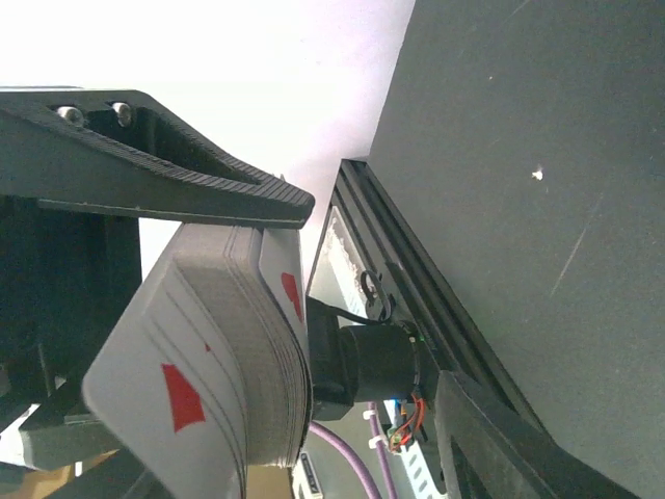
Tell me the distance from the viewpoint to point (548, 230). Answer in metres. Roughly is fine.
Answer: Point (548, 230) sits about 0.23 metres away.
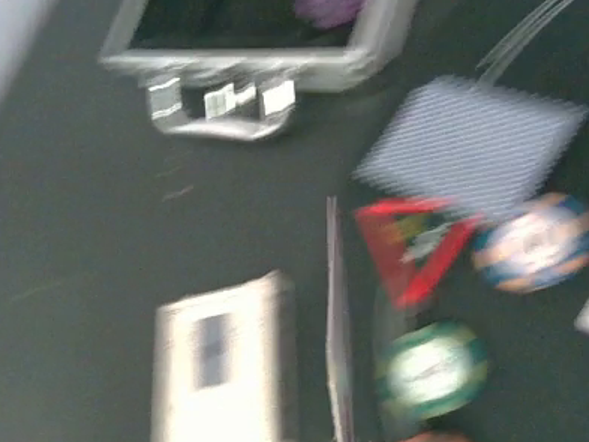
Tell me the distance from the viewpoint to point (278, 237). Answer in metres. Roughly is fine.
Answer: Point (278, 237) sits about 0.34 metres away.
